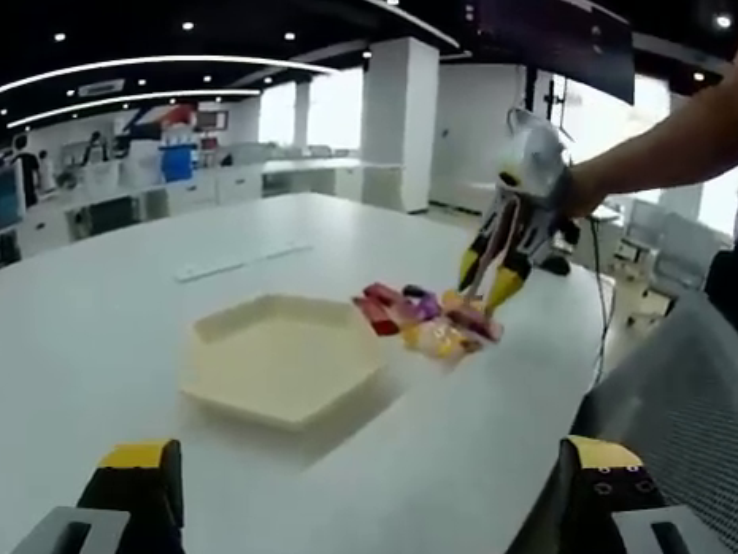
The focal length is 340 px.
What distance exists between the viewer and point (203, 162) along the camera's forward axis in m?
3.967

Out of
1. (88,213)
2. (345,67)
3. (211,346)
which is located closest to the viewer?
(211,346)

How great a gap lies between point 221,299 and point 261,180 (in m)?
2.381

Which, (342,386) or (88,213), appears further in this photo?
(88,213)

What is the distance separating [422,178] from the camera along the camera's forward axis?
4.684 meters

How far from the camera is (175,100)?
5.297 meters

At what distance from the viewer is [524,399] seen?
302 mm

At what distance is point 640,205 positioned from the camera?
9.958ft

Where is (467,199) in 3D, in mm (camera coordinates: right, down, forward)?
(1493, -1197, 4863)

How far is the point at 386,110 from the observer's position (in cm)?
426.8

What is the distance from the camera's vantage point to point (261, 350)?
1.148ft

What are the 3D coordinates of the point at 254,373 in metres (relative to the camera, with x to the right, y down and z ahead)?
(-0.115, 0.096, 0.312)

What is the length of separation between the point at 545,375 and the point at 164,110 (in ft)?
22.769

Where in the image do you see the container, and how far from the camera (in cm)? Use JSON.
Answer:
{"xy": [284, 359], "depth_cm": 33.9}

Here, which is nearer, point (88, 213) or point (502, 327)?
point (502, 327)

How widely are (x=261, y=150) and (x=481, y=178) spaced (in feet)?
10.188

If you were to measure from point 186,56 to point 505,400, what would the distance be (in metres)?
5.801

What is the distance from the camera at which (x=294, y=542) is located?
0.527 ft
